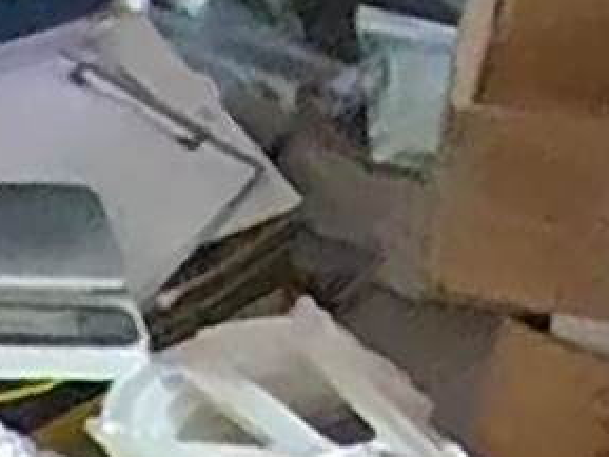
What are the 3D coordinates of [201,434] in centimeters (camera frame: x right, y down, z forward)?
(-6.3, 12.6, 92.5)

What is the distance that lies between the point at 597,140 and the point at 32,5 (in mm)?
481

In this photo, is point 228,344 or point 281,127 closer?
point 228,344

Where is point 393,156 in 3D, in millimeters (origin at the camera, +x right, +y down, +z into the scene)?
(71, -58, 1255)

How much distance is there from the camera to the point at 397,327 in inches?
51.05

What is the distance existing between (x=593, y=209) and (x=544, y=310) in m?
0.090

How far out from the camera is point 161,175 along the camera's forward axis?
1119 millimetres

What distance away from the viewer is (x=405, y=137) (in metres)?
1.246

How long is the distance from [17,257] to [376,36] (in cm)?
51.5

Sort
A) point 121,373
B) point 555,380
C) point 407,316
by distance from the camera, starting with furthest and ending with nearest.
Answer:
point 407,316 → point 555,380 → point 121,373

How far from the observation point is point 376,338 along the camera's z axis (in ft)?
4.351

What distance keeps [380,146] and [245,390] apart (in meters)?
0.397

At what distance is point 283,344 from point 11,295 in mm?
197

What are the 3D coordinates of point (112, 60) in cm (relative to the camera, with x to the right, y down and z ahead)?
(-14.9, -13.2, 118.1)

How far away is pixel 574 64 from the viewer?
3.697 ft

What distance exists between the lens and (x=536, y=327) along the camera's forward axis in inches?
37.75

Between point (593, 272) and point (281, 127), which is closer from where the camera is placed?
point (593, 272)

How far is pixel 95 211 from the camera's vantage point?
101.2cm

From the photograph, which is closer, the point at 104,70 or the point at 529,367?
the point at 529,367

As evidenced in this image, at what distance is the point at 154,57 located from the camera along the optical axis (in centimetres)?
118.6

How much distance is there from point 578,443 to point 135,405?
0.963 ft

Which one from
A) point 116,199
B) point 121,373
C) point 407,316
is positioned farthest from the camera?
point 407,316

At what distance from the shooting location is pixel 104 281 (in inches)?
35.79
